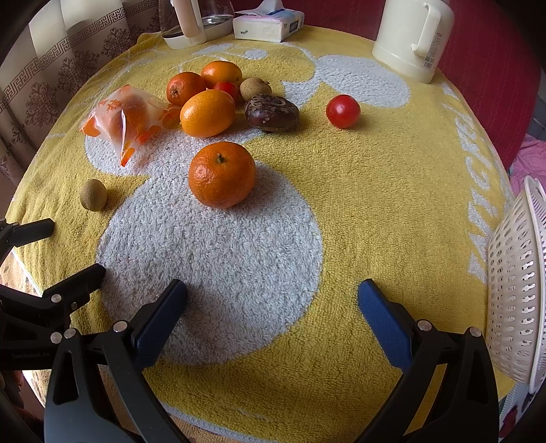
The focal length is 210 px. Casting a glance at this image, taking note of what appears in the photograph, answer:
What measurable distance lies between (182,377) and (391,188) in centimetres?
18.5

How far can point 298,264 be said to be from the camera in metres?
0.116

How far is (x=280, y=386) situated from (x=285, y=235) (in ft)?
0.284

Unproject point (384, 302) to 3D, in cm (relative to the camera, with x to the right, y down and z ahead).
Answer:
(5.3, 3.7, 8.3)

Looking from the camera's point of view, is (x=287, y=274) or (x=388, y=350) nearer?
(x=388, y=350)

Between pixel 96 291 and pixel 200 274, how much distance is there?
0.083m

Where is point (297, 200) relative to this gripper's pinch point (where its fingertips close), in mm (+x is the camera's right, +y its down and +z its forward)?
(16, -51, 3)

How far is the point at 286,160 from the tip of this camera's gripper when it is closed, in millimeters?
84

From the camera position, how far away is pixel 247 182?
0.113 metres

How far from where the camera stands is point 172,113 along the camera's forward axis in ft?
0.527

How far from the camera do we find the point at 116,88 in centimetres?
21.2

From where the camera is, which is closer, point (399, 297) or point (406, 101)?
point (399, 297)

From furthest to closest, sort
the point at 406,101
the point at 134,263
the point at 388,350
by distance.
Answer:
the point at 406,101
the point at 134,263
the point at 388,350

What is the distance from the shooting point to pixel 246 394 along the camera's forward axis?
82 millimetres

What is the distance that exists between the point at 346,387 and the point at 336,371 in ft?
0.042

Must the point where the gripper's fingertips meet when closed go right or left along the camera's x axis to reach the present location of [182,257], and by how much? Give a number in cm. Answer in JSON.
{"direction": "left", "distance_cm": 5.4}

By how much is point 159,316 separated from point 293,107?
6.41 inches

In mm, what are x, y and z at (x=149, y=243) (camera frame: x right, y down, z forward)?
(-79, 13, 121)

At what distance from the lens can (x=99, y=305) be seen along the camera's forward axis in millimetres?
98

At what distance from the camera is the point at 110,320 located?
0.095m

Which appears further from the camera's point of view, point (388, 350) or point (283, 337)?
point (283, 337)

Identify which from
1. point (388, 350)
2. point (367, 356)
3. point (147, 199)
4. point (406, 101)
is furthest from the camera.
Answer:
point (406, 101)

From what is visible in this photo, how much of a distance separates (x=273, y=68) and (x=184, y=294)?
25.3 centimetres

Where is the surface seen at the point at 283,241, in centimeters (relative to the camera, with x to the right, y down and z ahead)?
(0.8, 1.0, 12.1)

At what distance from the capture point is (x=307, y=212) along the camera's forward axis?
5.07 inches

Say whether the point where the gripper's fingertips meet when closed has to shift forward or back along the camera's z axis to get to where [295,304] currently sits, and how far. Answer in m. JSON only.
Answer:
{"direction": "back", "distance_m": 0.023}

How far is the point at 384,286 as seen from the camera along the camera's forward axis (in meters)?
0.109
